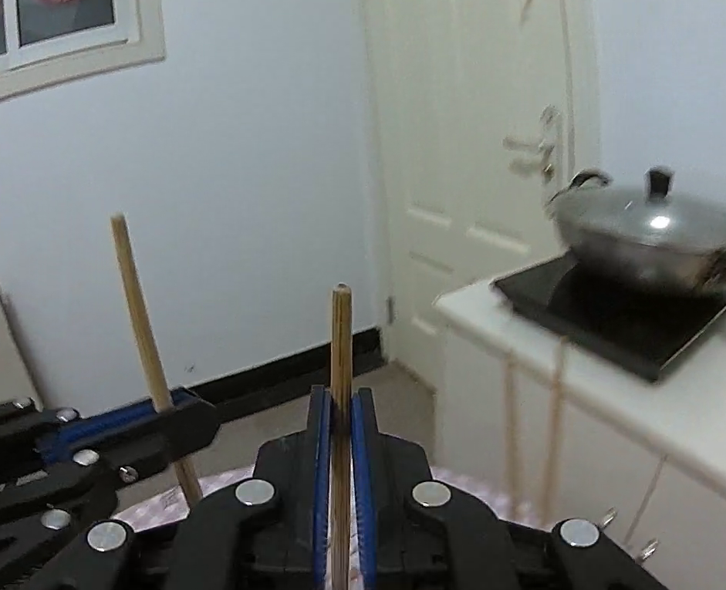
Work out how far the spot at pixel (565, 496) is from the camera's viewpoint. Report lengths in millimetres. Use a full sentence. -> The z-distance from the camera to the spot at pixel (565, 496) is 522 mm.
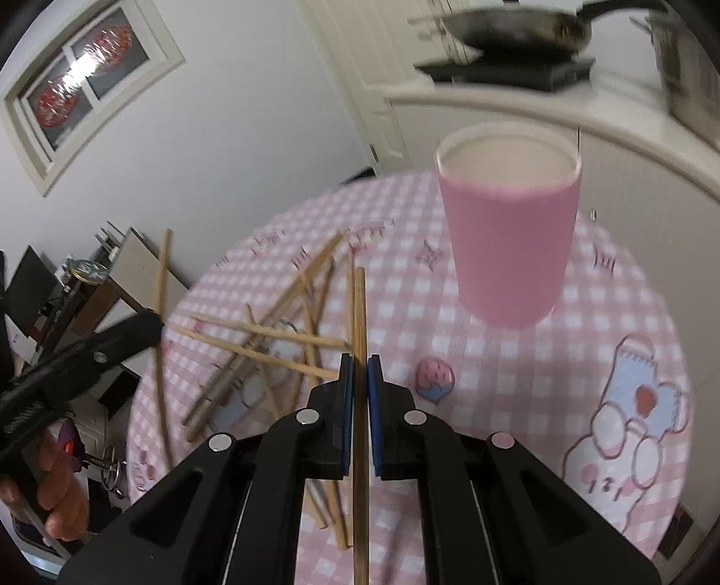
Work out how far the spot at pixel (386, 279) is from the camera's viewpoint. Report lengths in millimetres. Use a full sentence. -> The z-distance from the camera to the spot at pixel (386, 279) is 253 mm.
